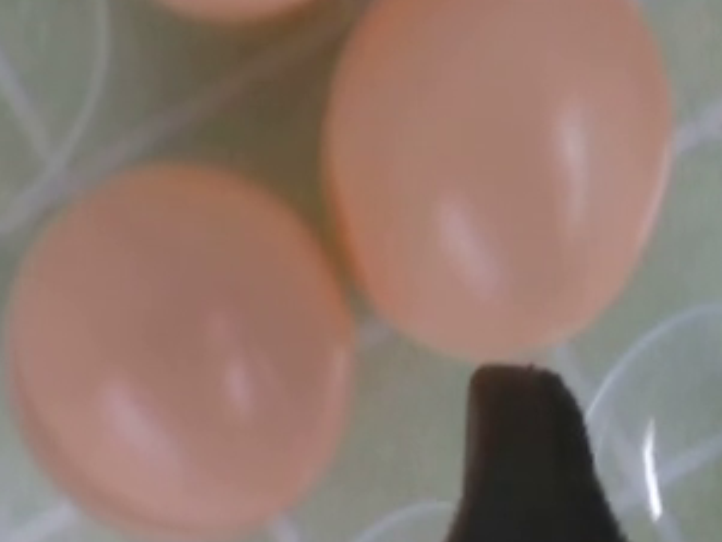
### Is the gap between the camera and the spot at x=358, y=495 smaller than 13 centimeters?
no

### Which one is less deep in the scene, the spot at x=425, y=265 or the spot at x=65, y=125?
spot at x=425, y=265

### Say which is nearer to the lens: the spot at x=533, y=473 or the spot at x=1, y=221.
spot at x=533, y=473

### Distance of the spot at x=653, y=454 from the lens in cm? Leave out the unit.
21.1

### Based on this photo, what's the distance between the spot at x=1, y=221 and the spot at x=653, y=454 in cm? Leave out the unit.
9.8

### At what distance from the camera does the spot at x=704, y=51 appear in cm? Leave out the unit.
20.3

